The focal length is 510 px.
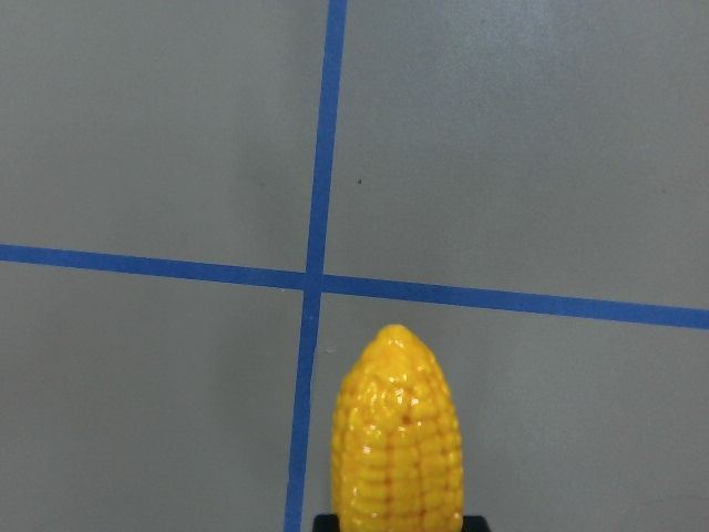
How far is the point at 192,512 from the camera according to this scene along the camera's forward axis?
0.994ft

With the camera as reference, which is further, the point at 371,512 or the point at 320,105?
the point at 320,105

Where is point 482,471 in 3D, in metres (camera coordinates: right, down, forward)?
(0.070, 0.114, 0.280)

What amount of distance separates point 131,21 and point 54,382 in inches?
8.57

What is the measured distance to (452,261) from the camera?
27.5 centimetres

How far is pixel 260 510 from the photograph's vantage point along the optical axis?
0.297m

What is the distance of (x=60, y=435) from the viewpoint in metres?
0.311

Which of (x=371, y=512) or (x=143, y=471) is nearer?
(x=371, y=512)

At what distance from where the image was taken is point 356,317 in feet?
0.929

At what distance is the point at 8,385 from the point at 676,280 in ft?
1.272

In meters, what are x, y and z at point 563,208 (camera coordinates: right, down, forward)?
(0.109, -0.029, 0.266)

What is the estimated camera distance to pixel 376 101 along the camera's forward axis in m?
0.274

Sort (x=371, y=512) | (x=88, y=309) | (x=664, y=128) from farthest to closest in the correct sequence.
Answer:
1. (x=88, y=309)
2. (x=664, y=128)
3. (x=371, y=512)

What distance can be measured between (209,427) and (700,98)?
0.317m

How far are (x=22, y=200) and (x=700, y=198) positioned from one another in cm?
37.6

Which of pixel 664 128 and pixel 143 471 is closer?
pixel 664 128

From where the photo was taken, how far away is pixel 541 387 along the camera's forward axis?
274 millimetres

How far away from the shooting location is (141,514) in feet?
1.009

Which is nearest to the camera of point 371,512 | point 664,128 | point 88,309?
point 371,512

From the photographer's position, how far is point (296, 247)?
285 mm

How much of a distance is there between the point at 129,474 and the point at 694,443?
31.8cm

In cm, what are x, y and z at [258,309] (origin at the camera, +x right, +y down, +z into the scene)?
(-5.5, 2.6, 29.0)

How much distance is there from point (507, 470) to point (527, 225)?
0.133 m
